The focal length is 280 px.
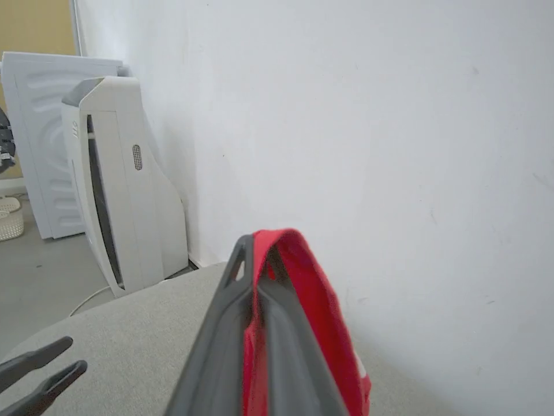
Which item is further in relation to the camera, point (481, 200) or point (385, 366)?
point (385, 366)

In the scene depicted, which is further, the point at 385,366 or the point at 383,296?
the point at 383,296

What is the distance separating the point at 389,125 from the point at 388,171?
0.213 feet

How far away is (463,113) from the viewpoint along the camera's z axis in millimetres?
356

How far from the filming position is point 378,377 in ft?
1.301

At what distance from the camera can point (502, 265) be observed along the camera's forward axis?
35.0cm

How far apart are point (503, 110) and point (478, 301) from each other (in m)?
0.235

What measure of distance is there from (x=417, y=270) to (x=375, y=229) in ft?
0.289

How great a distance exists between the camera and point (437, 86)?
0.372 meters

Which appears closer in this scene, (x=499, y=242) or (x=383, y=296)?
(x=499, y=242)

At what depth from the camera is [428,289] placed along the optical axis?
1.390 feet

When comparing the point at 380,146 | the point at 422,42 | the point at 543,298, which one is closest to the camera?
the point at 543,298

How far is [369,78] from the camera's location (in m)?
0.438

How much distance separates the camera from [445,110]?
1.212 ft

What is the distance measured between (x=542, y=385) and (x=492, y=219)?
209 mm

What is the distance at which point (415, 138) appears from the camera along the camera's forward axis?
0.403m

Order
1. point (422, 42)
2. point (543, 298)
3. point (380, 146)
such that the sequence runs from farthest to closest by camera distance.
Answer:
point (380, 146)
point (422, 42)
point (543, 298)

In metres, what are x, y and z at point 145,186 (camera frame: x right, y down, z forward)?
(-0.412, -0.069, 0.871)

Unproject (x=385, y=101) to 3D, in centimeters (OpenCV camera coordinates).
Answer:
(15.5, -15.1, 42.6)

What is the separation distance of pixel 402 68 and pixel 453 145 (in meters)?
0.124

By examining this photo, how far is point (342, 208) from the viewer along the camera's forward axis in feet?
1.698

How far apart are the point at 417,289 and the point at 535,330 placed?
0.141 metres

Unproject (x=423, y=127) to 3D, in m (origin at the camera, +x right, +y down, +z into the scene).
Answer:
(0.193, -0.105, 0.393)
